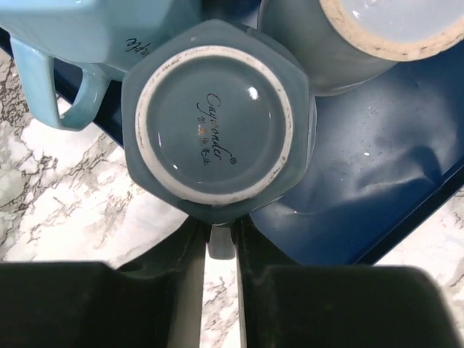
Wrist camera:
<question>If the picture were gradually cropped from its left side, which of the small handle at (34, 64) or the mug at (220, 104) would survive longer?</question>
<answer>The mug.</answer>
<question>Looking at a transparency of this image from the side where it reads correctly, is the blue tray at (387, 164) to the right or left?</question>
<answer>Right.</answer>
<question>Sweeping your eyes across from the left edge, would the blue tray at (387, 164) be seen after or before the midpoint?</question>
<answer>After.</answer>
